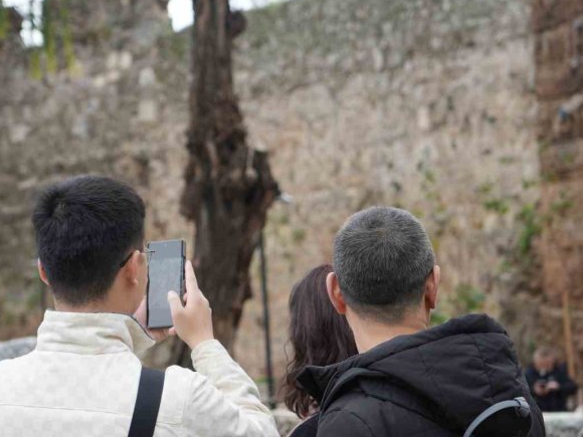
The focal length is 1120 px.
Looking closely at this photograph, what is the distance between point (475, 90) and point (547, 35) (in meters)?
1.15

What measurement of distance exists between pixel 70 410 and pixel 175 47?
15.2 m

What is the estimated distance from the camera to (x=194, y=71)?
8.32m

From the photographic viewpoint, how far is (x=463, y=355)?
6.48 ft

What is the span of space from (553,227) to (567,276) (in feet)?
1.92

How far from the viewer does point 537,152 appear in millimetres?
12808

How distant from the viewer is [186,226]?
16.9m

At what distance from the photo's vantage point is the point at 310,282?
8.28 feet

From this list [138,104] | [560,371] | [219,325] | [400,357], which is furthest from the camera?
[138,104]

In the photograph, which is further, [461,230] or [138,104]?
[138,104]

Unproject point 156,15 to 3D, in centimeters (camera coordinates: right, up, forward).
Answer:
(-207, 311, 1719)

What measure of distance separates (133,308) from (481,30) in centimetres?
1195

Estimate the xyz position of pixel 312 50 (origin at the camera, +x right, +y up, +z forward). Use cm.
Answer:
(27, 225, 1508)

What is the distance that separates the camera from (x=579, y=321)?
40.0ft

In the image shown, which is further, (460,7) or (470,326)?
(460,7)

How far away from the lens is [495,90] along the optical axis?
524 inches

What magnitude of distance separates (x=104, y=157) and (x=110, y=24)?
6.75 feet

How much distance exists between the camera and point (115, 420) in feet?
6.17

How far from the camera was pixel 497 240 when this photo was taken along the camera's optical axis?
43.4 feet

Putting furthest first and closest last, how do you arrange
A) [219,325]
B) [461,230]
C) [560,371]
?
[461,230], [560,371], [219,325]

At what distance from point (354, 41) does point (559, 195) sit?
3658 mm

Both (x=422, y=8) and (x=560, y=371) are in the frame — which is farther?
(x=422, y=8)

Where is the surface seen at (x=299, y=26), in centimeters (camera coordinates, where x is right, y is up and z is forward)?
(10, 259, 1519)
